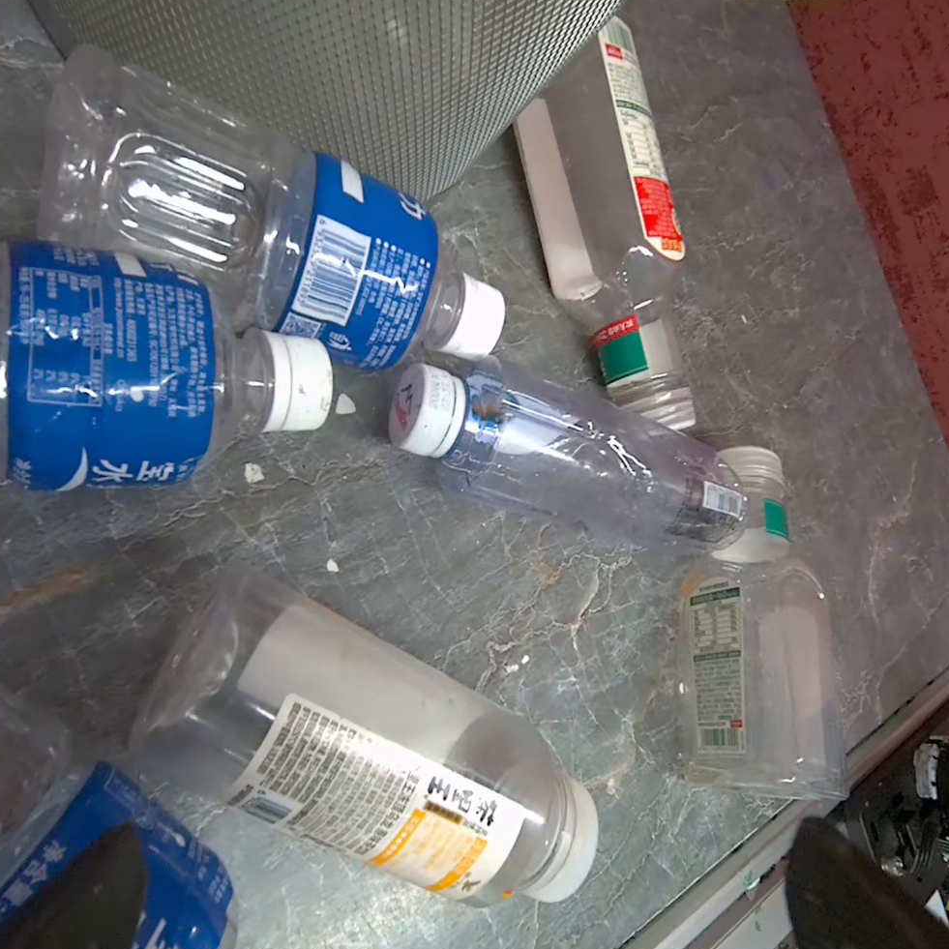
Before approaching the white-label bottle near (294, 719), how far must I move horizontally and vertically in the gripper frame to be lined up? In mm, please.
The sideways and vertical offset from the gripper's axis to the white-label bottle near (294, 719) is 43 mm to the left and 40 mm down.

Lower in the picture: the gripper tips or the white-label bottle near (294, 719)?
The gripper tips are lower in the picture.

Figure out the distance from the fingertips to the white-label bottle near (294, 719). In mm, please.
89 mm from the fingertips.

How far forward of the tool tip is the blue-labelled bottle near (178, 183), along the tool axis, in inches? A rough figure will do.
Still 6 in.

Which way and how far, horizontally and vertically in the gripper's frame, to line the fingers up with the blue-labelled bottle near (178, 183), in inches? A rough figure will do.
Move 3 in to the left and 3 in up.

